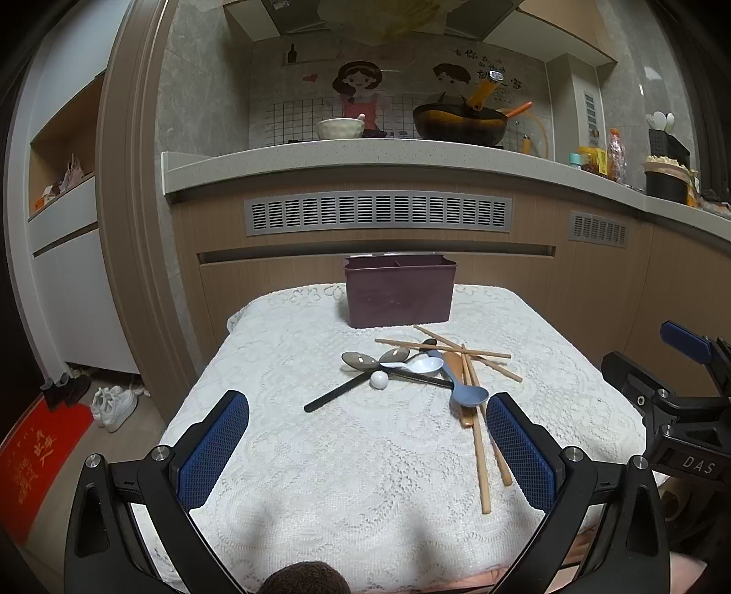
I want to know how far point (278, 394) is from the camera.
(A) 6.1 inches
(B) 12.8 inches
B

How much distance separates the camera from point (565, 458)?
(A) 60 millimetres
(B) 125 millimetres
A

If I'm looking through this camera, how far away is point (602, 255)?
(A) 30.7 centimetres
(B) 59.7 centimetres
B

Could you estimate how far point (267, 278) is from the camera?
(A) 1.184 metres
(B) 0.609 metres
B

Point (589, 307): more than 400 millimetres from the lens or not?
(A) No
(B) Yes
B

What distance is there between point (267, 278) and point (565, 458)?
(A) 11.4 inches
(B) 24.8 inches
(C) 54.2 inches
B

